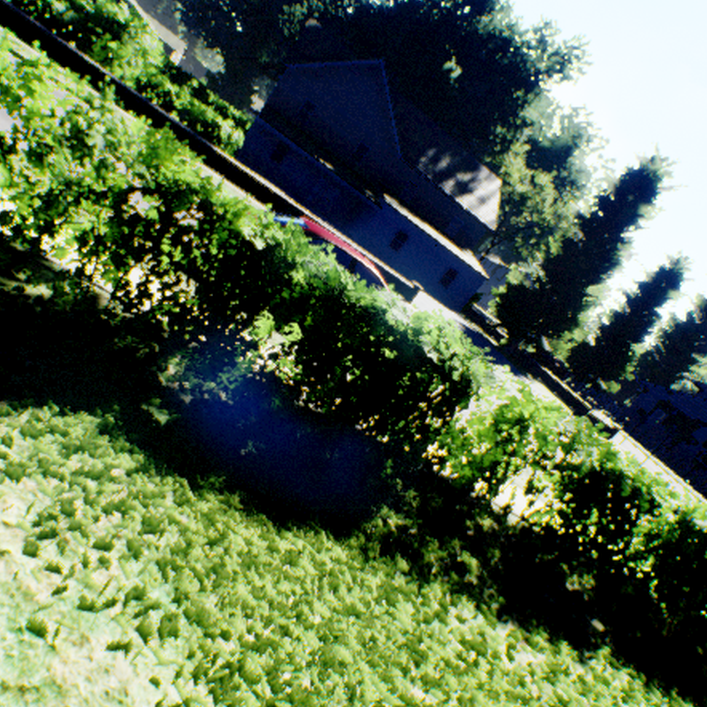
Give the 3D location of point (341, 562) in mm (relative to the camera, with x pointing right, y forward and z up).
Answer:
(-105, 4185, -1690)

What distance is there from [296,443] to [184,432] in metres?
1.34

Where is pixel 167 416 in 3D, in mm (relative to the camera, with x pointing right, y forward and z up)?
(-1617, 4367, -542)

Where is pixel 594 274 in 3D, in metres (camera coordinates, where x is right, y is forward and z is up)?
(15.98, 34.80, 5.32)

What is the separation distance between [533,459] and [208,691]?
15.4 feet

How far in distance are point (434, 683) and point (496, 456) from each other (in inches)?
120

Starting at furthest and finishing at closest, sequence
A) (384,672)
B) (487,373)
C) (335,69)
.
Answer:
(335,69) → (487,373) → (384,672)

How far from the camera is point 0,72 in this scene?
3.81m

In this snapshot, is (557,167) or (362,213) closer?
(362,213)

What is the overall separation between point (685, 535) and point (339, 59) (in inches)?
1461

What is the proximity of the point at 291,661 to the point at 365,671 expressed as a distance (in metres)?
0.60

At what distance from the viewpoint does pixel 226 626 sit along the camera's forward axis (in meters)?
2.95

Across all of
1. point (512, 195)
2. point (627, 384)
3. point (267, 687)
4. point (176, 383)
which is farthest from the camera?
point (627, 384)

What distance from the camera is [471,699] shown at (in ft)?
12.7

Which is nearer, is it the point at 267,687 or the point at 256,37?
the point at 267,687

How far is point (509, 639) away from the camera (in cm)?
488

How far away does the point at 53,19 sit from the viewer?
16.9 m

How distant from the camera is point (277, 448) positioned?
5046mm

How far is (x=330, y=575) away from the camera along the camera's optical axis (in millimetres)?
3997

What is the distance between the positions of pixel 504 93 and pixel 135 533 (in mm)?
58413

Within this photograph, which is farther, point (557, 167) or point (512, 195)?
point (557, 167)

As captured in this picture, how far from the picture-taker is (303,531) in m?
4.16

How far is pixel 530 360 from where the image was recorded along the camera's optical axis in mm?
36356
